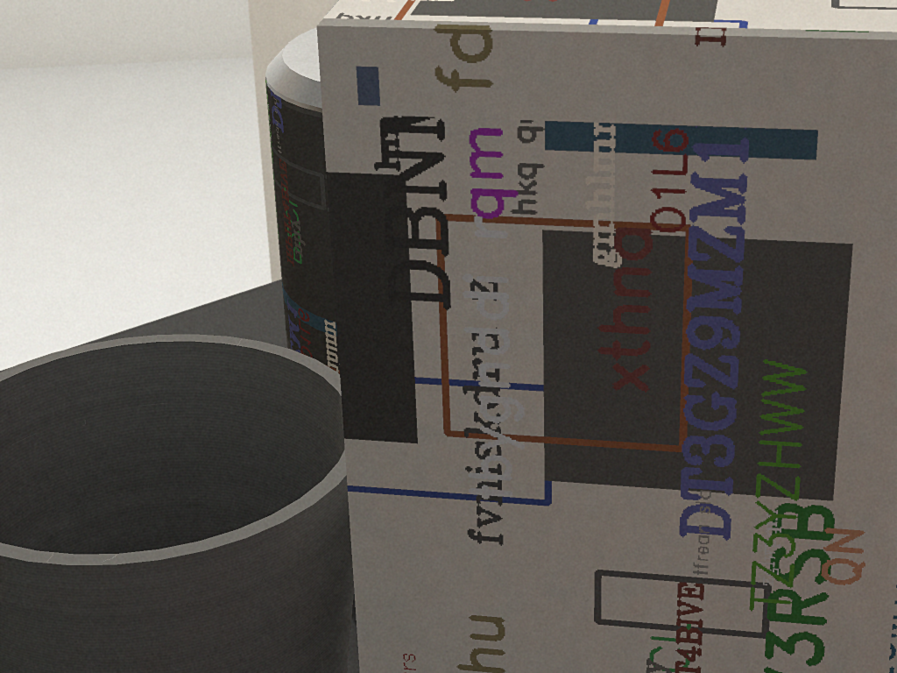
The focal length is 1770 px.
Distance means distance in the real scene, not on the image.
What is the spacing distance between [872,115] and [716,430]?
0.051 meters

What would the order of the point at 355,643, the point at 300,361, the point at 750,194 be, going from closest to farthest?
the point at 750,194, the point at 300,361, the point at 355,643

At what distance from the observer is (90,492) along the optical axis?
339 millimetres

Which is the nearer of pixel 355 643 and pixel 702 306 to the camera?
pixel 702 306

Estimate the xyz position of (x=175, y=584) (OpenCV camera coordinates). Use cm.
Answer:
(-4.2, 3.8, 27.1)

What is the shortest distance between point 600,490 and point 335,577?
0.059m

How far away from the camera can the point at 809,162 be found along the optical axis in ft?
0.756

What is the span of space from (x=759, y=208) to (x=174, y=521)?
15.6 centimetres

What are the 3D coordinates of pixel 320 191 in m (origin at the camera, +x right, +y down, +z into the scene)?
(-0.028, -0.031, 0.382)

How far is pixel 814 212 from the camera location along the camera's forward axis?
9.18 inches

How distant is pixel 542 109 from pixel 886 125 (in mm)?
44

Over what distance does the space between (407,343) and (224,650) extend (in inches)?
2.54

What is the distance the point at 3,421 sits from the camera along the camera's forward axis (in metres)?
0.324

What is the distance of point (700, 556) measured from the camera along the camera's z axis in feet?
0.854

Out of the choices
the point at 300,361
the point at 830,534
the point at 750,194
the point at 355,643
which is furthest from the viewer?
the point at 355,643

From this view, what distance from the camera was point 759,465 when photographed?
0.252 m

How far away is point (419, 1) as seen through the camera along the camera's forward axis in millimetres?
241

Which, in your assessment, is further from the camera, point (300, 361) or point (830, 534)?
point (300, 361)

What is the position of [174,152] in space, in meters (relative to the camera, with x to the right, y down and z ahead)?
(-0.480, -0.323, 3.101)

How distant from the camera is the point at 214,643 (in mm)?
281

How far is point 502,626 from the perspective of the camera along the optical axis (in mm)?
273

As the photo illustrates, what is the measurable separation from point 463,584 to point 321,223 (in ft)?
0.440

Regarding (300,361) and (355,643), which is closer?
(300,361)
